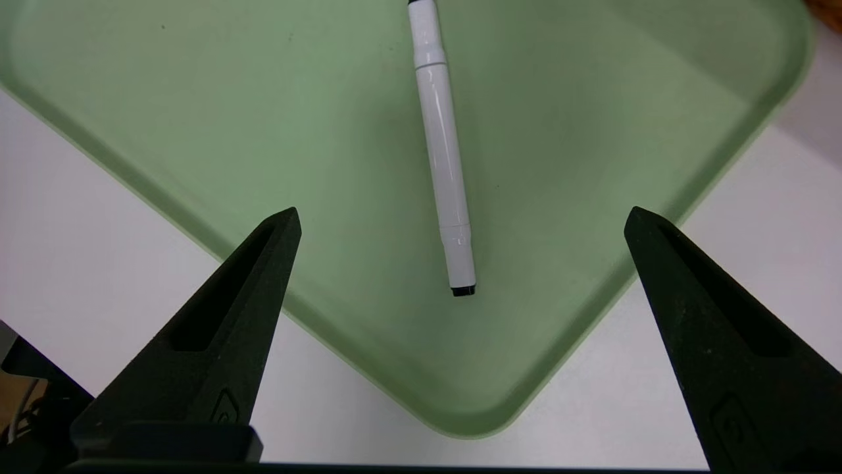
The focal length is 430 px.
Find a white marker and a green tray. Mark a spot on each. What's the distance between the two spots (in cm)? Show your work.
White marker: pixel (441, 152), depth ≈ 21.5 cm
Green tray: pixel (262, 131), depth ≈ 24.2 cm
Difference across the image ≈ 10.2 cm
Depth difference = 24.2 − 21.5 = 2.7 cm
Total distance = √(difference across the image² + depth difference²) = √(10.2² + 2.7²) = 10.6 cm
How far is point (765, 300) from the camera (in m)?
0.211
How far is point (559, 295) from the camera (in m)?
0.225
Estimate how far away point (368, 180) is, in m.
0.235
